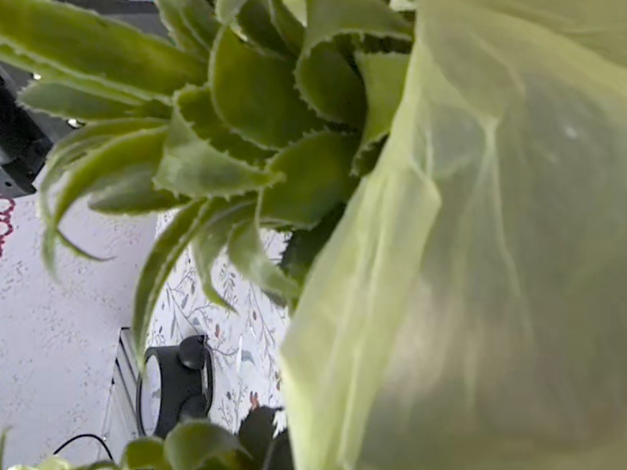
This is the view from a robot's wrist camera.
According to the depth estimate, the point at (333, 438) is 91 mm from the camera.
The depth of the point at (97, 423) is 906 mm.
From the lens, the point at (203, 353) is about 583 mm away.
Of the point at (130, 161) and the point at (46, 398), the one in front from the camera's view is the point at (130, 161).
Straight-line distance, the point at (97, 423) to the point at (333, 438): 908 mm.
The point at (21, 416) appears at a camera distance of 843 mm.
